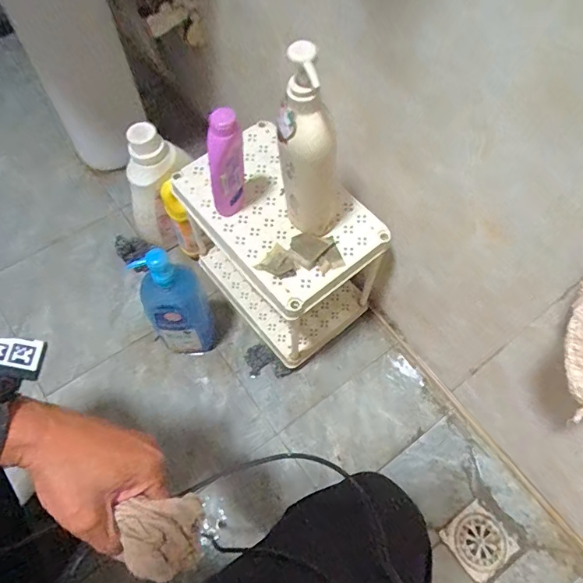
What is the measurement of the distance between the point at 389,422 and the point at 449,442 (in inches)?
4.35

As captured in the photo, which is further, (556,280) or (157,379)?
(157,379)

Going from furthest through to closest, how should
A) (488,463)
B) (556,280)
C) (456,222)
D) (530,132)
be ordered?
(488,463)
(456,222)
(556,280)
(530,132)

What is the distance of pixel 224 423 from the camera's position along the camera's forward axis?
841 mm

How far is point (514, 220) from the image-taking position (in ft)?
1.663

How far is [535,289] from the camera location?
1.779ft

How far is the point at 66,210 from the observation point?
3.466 ft

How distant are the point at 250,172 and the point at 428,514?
637 millimetres

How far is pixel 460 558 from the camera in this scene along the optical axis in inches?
29.83

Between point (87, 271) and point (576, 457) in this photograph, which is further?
point (87, 271)

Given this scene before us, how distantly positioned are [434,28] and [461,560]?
771 mm

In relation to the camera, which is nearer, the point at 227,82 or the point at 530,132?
the point at 530,132

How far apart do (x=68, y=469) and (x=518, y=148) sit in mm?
478

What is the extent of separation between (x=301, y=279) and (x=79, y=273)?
59.4cm

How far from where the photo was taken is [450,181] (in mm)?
551

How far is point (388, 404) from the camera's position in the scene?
866 mm

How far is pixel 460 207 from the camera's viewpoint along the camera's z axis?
558 mm

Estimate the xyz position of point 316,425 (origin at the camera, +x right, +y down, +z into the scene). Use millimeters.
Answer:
(47, 247, 852)

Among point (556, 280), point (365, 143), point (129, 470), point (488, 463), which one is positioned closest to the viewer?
point (129, 470)

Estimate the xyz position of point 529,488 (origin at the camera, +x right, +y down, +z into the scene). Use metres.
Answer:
(0.417, 0.345, 0.813)

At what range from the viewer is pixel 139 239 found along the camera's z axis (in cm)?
100.8

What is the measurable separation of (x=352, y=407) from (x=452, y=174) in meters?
0.487

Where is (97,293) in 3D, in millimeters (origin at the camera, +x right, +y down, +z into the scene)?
(-403, 4, 966)
